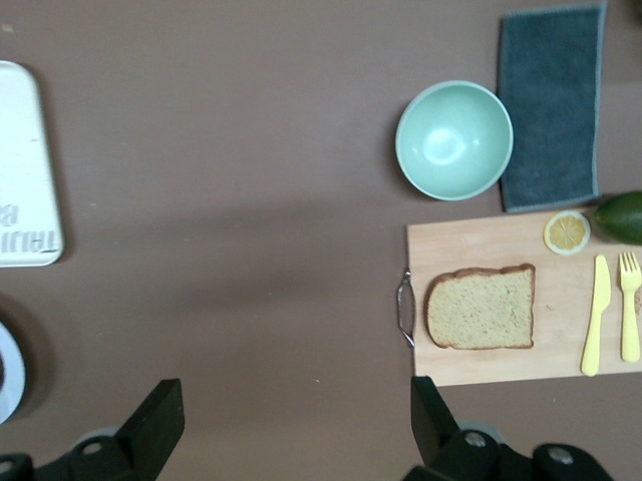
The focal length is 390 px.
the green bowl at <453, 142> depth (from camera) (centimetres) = 48.3
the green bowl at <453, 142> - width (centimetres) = 13.1
